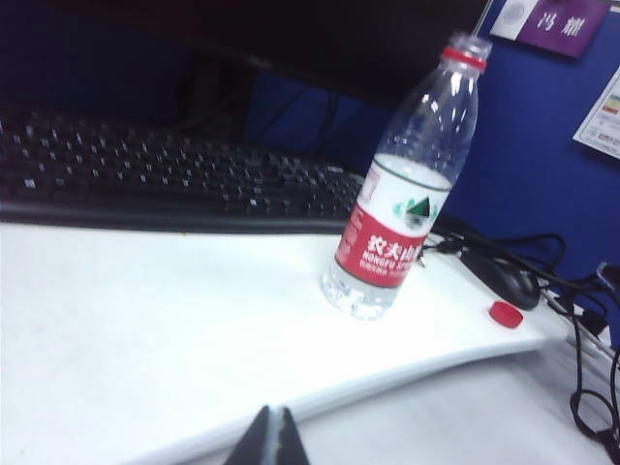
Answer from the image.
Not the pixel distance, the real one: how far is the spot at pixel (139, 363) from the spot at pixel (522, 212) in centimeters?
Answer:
roughly 69.7 cm
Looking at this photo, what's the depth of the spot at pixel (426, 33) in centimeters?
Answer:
roughly 56.7 cm
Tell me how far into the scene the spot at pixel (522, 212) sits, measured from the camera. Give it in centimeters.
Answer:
roughly 76.3 cm
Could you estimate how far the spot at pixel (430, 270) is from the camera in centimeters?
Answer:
roughly 51.1 cm
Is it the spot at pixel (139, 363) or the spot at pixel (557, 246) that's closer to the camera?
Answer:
the spot at pixel (139, 363)
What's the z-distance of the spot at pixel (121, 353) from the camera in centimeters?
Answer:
roughly 24.5 cm
